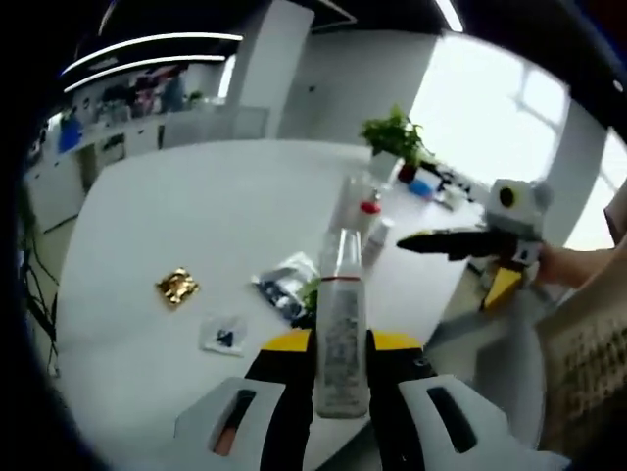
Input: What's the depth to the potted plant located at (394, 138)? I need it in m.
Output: 0.904 metres
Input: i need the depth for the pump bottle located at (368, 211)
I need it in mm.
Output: 340 millimetres
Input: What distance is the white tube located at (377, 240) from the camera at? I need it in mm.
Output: 339 millimetres
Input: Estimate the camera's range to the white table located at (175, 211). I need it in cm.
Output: 38.5 centimetres
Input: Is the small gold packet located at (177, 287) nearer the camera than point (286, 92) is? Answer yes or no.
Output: Yes
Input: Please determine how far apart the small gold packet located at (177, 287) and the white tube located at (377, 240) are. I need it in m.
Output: 0.336 metres
